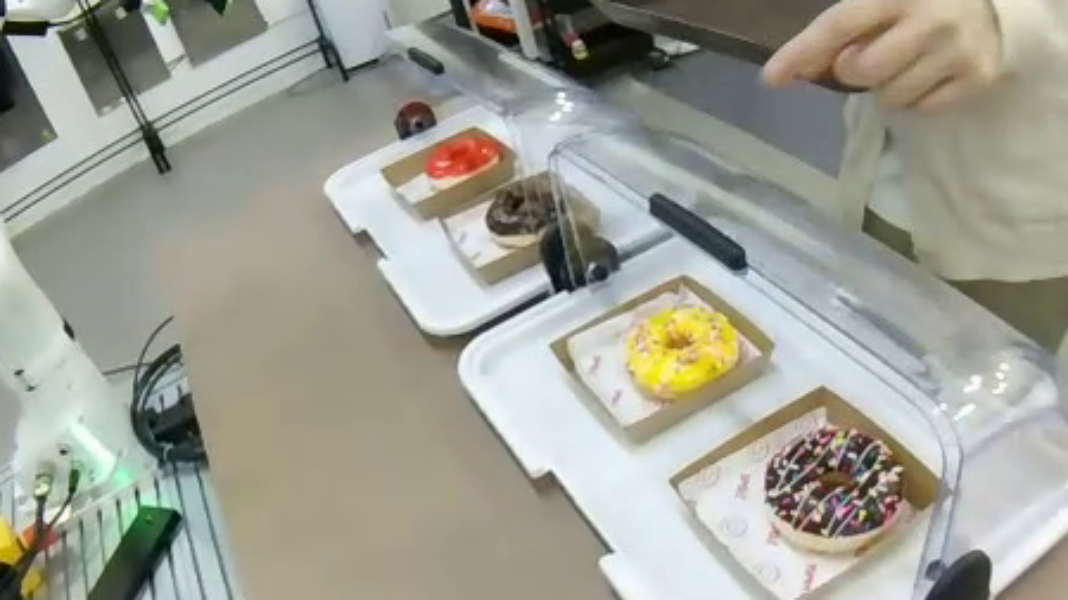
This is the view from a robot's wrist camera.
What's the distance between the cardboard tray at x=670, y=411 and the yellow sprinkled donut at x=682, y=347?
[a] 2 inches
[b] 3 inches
b
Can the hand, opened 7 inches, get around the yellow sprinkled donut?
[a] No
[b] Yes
b
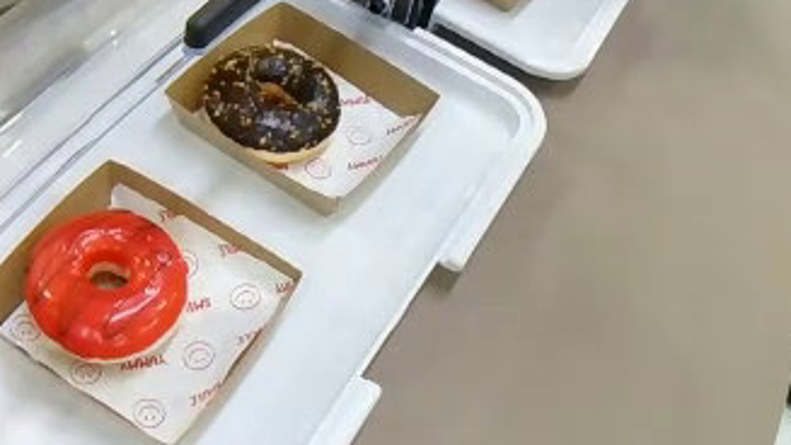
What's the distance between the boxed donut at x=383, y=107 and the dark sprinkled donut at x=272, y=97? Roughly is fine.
3 inches
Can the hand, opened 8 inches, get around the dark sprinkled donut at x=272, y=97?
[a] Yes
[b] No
a
